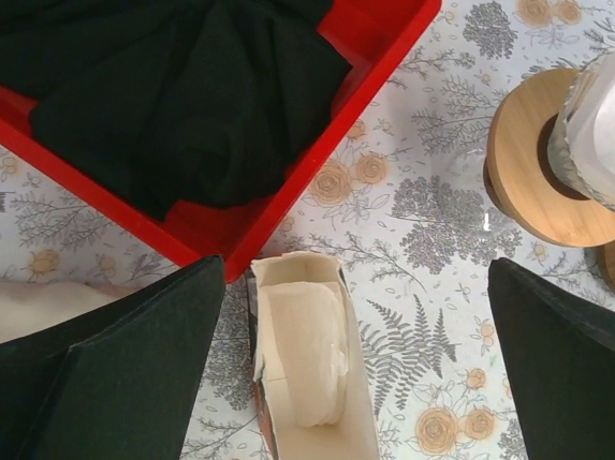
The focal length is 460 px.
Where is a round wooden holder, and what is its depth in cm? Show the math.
Location: (559, 216)
Endpoints: (515, 88), (576, 246)
Apparent size = sqrt((576 - 515)**2 + (246 - 88)**2) = 169 px
Actual size ~ 10.9 cm
Depth = focal length * actual size / apparent size = 460 * 10.9 / 169 = 29.7 cm
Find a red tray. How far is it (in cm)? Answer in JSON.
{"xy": [376, 23], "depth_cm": 43.0}
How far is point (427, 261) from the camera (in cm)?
42.1
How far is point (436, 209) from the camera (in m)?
0.429
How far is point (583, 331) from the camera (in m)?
0.088
